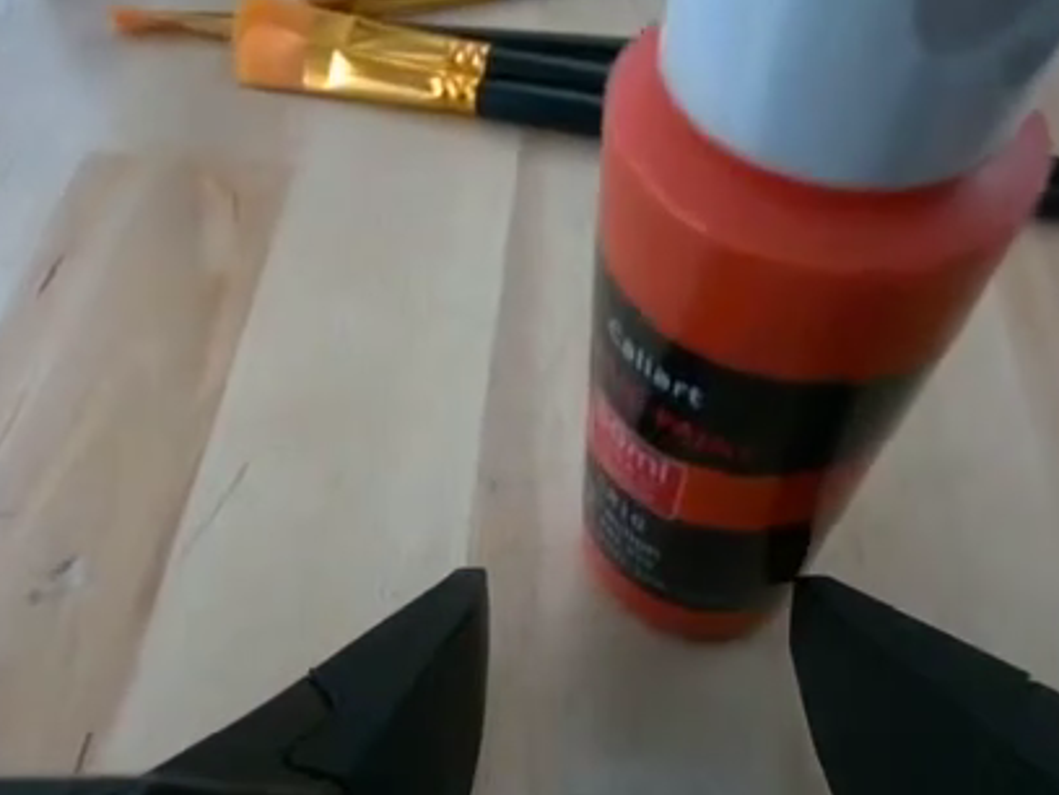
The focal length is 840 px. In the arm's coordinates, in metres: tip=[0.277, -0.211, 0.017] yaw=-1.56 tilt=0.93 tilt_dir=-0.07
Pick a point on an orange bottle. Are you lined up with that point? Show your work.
Orange bottle: pixel (769, 323)
Spot straight below the gripper: (642, 607)
Offset right in the image ≈ -0.001 m
Offset up in the image ≈ -0.001 m
Image right, in the arm's axes = (cos(yaw), sin(yaw)) = (cos(-1.56), sin(-1.56)) = (0.011, -1.000)
Image up, in the arm's axes = (-sin(yaw), cos(yaw)) = (1.000, 0.011)
Move = offset right × image right + offset up × image up = -0.001 × (0.011, -1.000) + (-0.001) × (1.000, 0.011) = (-0.001, 0.001) m
New position = tip + move = (0.277, -0.211) + (-0.001, 0.001) = (0.276, -0.210) m
Length of the move = √((-0.001)² + 0.001²) = 0.001 m
Lined up (within 0.02 m)? 0.001 < 0.02, so yes
